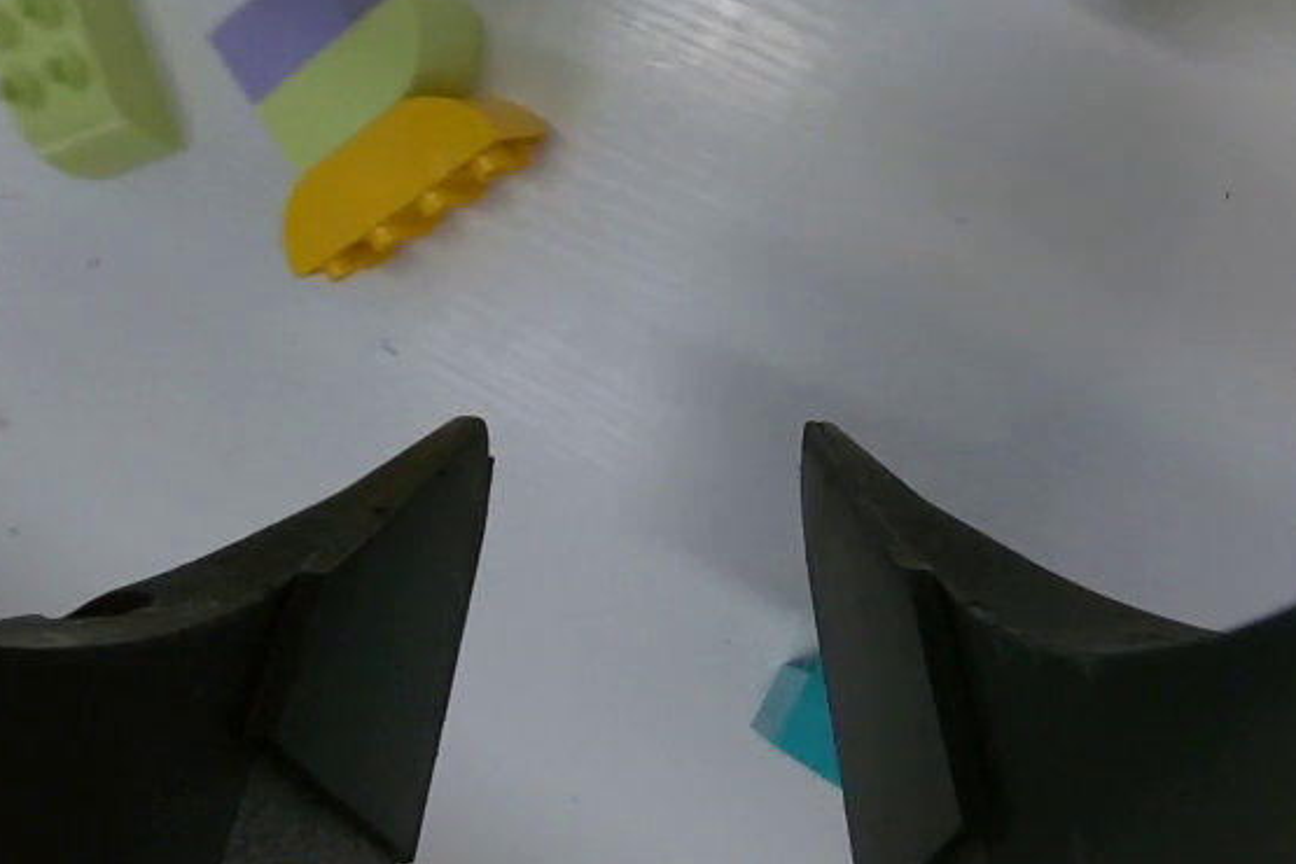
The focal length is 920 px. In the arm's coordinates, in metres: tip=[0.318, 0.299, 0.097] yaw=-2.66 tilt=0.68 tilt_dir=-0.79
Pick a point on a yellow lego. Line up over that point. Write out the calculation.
Yellow lego: at (430, 155)
Spot straight below the gripper: (734, 323)
Gap right in the picture ~ -0.063 m
Gap up in the picture ~ 0.043 m
Picture right, in the arm's axes = (cos(yaw), sin(yaw)) = (cos(-2.66), sin(-2.66)) = (-0.886, -0.463)
Picture up, in the arm's axes = (-sin(yaw), cos(yaw)) = (0.463, -0.886)
Move = gap right * picture right + gap up * picture up = -0.063 * (-0.886, -0.463) + 0.043 * (0.463, -0.886) = (0.076, -0.009) m
New position = tip + move = (0.318, 0.299) + (0.076, -0.009) = (0.394, 0.290) m
Distance to move = sqrt(0.076**2 + (-0.009)**2) = 0.077 m
Lined up before the move (within 0.02 m)? 0.077 >= 0.02, so no
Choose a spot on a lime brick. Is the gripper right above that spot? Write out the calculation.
Lime brick: at (61, 43)
Spot straight below the gripper: (734, 323)
Gap right in the picture ~ -0.170 m
Gap up in the picture ~ 0.070 m
Picture right, in the arm's axes = (cos(yaw), sin(yaw)) = (cos(-2.66), sin(-2.66)) = (-0.886, -0.463)
Picture up, in the arm's axes = (-sin(yaw), cos(yaw)) = (0.463, -0.886)
Move = gap right * picture right + gap up * picture up = -0.170 * (-0.886, -0.463) + 0.070 * (0.463, -0.886) = (0.183, 0.017) m
New position = tip + move = (0.318, 0.299) + (0.183, 0.017) = (0.501, 0.316) m
Distance to move = sqrt(0.183**2 + 0.017**2) = 0.184 m
Lined up (within 0.02 m)? 0.184 >= 0.02, so no
